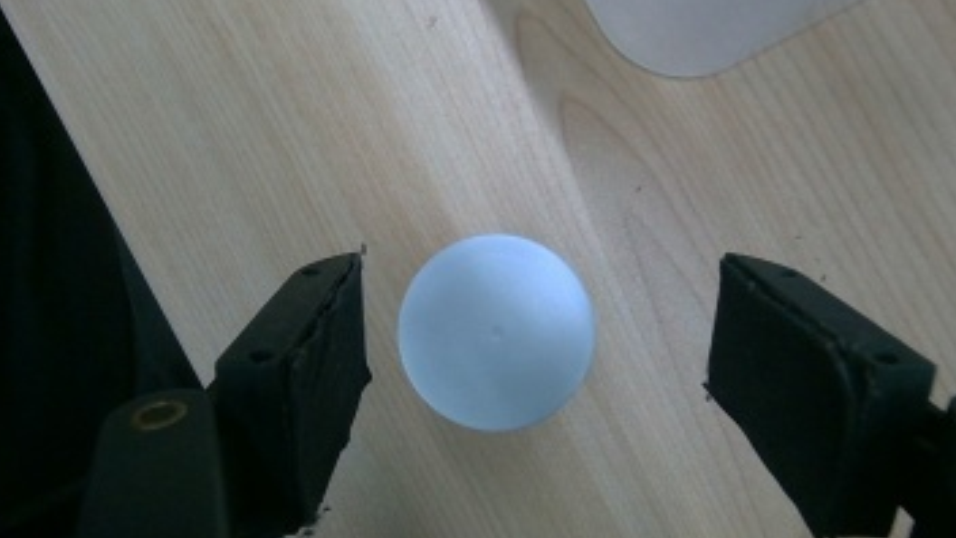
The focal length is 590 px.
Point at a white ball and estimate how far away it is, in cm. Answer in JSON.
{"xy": [495, 330], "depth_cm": 12.1}
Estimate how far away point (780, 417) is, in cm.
8.0
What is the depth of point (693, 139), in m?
0.17
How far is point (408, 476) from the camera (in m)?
0.17
